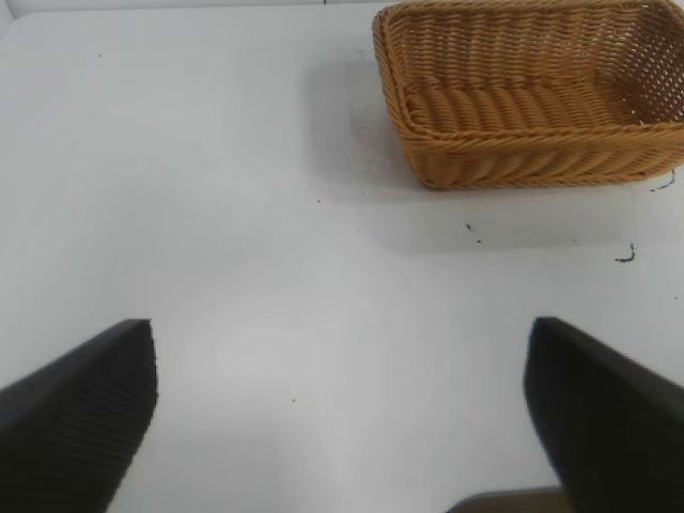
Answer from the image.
Q: From the camera, how far is the surface at (201, 444)?
A: 0.344 m
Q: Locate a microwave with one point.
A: microwave not found
